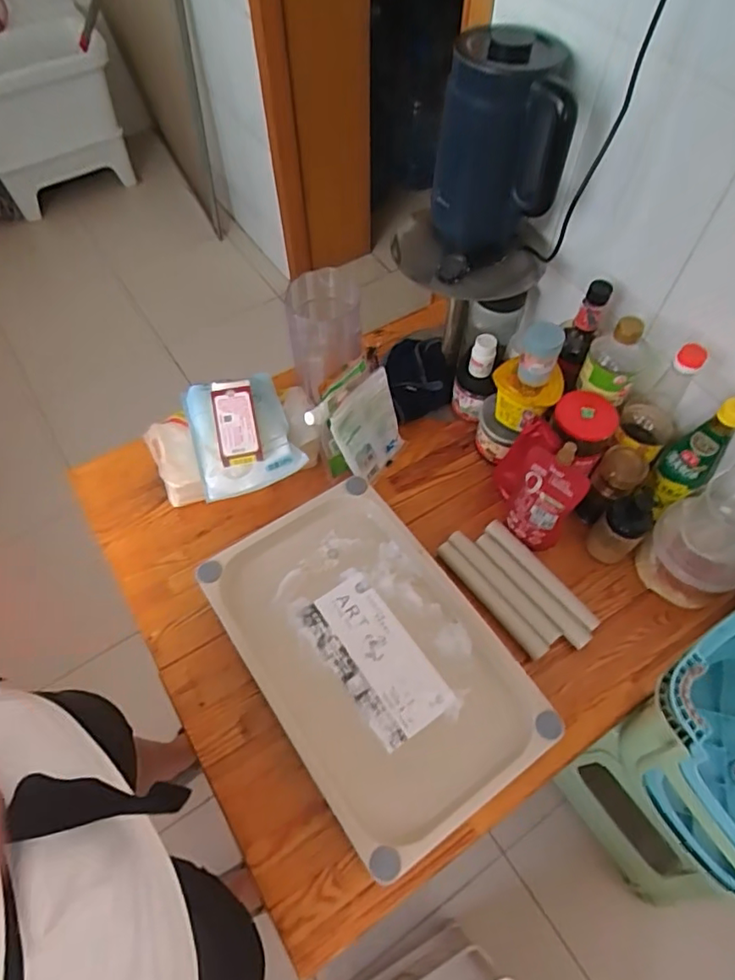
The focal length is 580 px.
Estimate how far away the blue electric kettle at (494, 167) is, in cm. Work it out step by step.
Edge pixels: (499, 24), (462, 275)
Physical span ≈ 32.3 cm
Apparent span = √((499 - 462)² + (275 - 24)²) = 254 px
Distance = focal length × physical span / apparent span = 580 × 32.3 / 254 = 73.8 cm
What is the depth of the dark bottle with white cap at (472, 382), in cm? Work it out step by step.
Edge pixels: (479, 334), (469, 421)
Physical span ≈ 14.3 cm
Apparent span = √((479 - 469)² + (421 - 334)²) = 88 px
Distance = focal length × physical span / apparent span = 580 × 14.3 / 88 = 94.2 cm
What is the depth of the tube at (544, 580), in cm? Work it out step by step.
Edge pixels: (489, 524), (597, 627)
Physical span ≈ 21.5 cm
Apparent span = √((597 - 489)² + (627 - 524)²) = 149 px
Distance = focal length × physical span / apparent span = 580 × 21.5 / 149 = 83.7 cm
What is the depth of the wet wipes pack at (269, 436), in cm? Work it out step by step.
Edge pixels: (211, 383), (239, 496)
Physical span ≈ 17.2 cm
Apparent span = √((239 - 211)² + (496 - 383)²) = 116 px
Distance = focal length × physical span / apparent span = 580 × 17.2 / 116 = 86.0 cm
